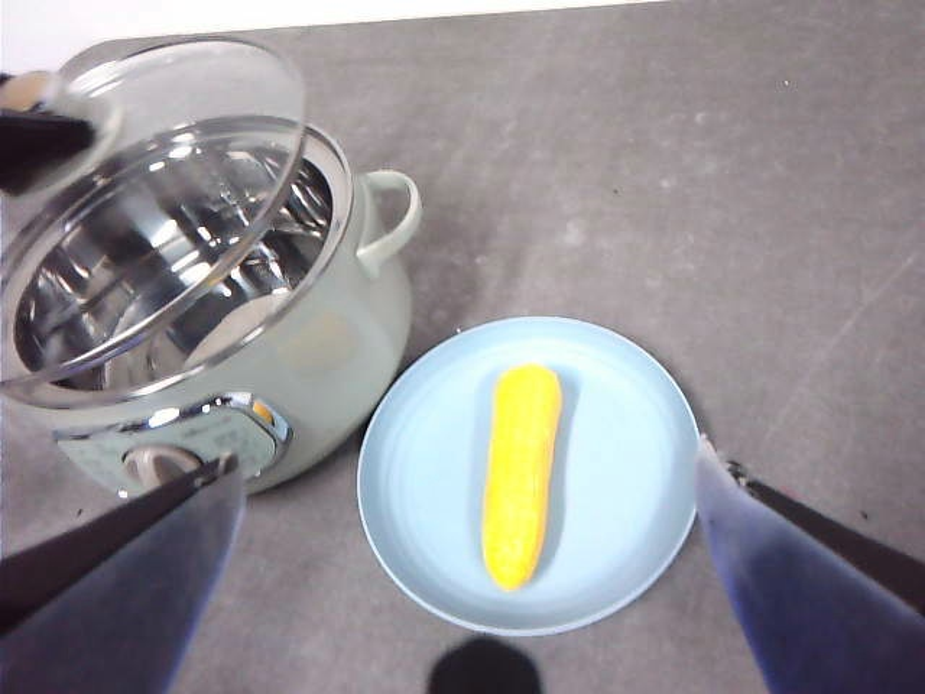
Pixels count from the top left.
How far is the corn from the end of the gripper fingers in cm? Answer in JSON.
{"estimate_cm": 23.4}
